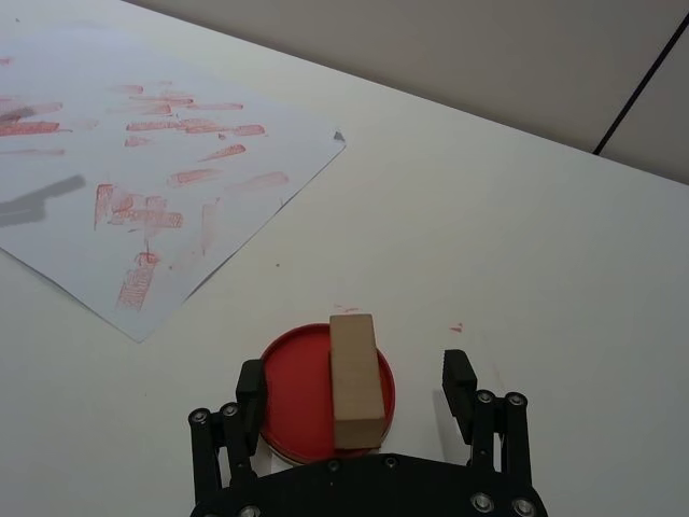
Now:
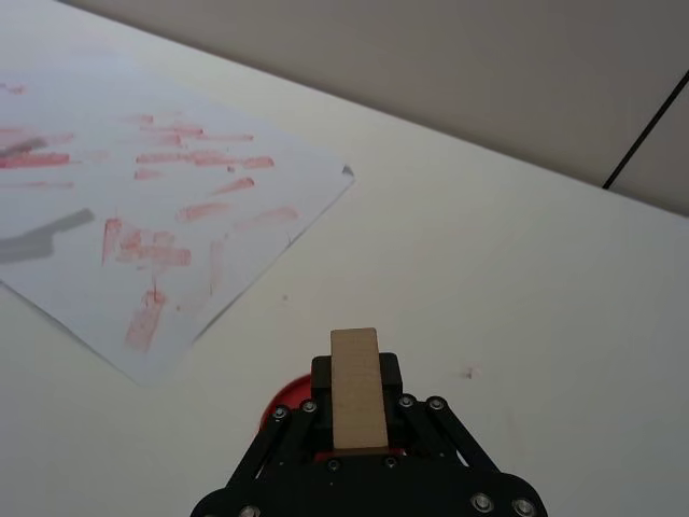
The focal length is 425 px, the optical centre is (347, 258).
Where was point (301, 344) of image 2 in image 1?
[293, 300]
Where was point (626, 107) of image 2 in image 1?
[615, 70]
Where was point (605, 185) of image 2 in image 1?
[596, 151]
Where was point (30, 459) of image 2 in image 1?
[29, 408]
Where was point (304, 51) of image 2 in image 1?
[293, 20]
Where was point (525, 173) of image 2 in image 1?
[516, 140]
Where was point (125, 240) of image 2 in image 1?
[117, 204]
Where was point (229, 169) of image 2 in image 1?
[220, 137]
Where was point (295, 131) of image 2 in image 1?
[286, 100]
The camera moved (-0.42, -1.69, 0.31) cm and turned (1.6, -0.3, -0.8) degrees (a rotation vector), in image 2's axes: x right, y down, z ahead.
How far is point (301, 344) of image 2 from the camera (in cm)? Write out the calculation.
Match in image 1: (293, 300)
Lens distortion: small
With the camera's turn undone = (293, 300) rotated by (-1.6, 0.3, 0.8) degrees = (294, 311)
Parallax in y = 311 - 344 = -33 px
Pixels from centre = 311 - 258 = 53 px
Depth = (focal length × move down - pixels from centre × move ahead) / parallax = (425 × (-1.69) - 53 × 0.31) / (-33) = (-718.25 - 16.43) / (-33) = -734.68 / (-33) = 22.3 cm
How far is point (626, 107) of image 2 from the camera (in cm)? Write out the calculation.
Match in image 1: (615, 70)
Lens distortion: small
With the camera's turn undone = (615, 70) rotated by (-1.6, 0.3, 0.8) degrees = (617, 87)
Parallax in y = 87 - 107 = -20 px
Pixels from centre = 87 - 258 = -171 px
Depth = (focal length × move down - pixels from centre × move ahead) / parallax = (425 × (-1.69) - (-171) × 0.31) / (-20) = (-718.25 - (-53.01)) / (-20) = -665.24 / (-20) = 33.3 cm
